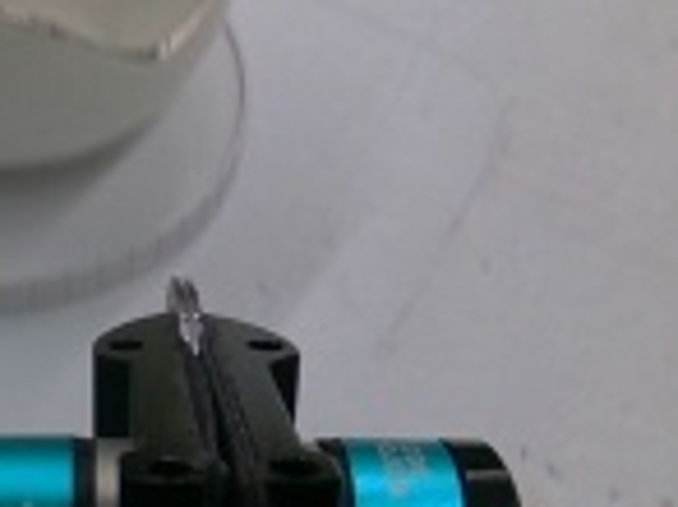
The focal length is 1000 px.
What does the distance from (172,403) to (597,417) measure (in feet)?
0.76

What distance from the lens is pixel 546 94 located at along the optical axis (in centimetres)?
38.3

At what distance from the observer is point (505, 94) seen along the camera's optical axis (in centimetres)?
37.8

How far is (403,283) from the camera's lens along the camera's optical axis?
12.43 inches

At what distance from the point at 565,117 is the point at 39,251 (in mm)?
194

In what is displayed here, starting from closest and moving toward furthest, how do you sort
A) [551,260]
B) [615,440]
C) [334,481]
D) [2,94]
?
[334,481] < [2,94] < [615,440] < [551,260]

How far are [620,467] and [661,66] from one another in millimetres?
170

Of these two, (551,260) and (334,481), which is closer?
(334,481)

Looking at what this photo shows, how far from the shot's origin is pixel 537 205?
1.147 ft

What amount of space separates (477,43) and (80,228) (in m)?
0.17

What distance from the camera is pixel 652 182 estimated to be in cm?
36.8

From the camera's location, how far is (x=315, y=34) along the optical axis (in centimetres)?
37.5

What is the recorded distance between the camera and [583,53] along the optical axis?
0.40m

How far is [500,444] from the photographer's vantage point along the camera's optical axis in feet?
0.95

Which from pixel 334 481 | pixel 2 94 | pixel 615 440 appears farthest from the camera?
pixel 615 440

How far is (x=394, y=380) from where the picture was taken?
293 millimetres

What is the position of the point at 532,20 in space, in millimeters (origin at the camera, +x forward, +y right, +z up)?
(406, 67, 84)

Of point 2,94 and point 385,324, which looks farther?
point 385,324

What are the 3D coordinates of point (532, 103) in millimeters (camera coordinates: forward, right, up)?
(379, 63, 50)

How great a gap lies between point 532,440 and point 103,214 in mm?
136

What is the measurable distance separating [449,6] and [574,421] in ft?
0.56

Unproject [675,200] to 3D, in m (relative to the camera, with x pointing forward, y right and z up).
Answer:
(0.365, 0.105, 0.016)

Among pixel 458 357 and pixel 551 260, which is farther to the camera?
pixel 551 260
